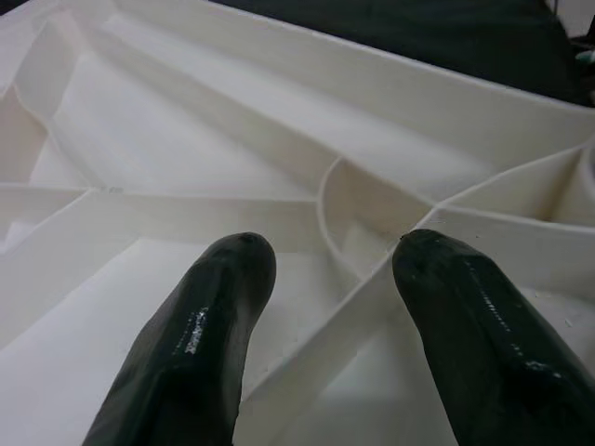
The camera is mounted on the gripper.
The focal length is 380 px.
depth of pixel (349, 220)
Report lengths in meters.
0.135 m from the camera.
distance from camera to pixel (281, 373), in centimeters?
Close to 9.4 cm.
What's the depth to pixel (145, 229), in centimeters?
Pixel (145, 229) sits about 15.5 cm away.
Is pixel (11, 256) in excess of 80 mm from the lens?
yes
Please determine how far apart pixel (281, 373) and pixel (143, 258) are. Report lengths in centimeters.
Looks like 8.8 cm.
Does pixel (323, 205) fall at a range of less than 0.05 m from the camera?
no
